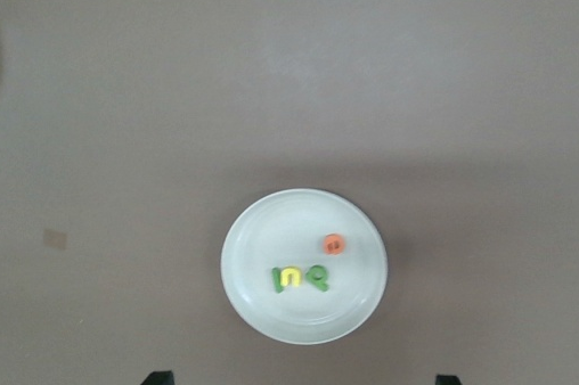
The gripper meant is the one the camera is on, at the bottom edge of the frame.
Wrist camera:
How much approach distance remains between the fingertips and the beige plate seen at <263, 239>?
384 millimeters
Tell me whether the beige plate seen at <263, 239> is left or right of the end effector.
left
